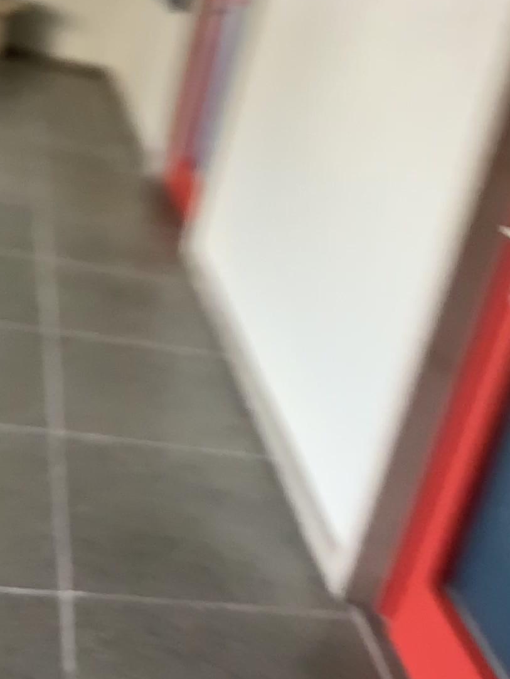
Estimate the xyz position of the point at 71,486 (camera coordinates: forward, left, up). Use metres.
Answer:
(2.59, 0.46, -0.37)

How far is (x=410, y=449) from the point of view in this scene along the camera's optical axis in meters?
2.36

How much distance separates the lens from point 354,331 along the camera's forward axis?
271 cm

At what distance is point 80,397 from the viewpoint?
9.97 feet

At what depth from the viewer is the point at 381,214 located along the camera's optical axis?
2.66 m

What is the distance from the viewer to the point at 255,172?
3.94 m

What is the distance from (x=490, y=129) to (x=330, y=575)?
113 cm

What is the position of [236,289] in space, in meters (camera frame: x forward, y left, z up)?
(3.86, 0.07, 0.19)

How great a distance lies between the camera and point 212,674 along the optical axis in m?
2.12

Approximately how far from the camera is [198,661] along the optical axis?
2.14 metres

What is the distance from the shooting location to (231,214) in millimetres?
4163

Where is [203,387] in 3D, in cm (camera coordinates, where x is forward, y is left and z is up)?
(332, 17, -16)

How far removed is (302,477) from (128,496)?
0.52 meters

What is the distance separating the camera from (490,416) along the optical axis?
2154 mm
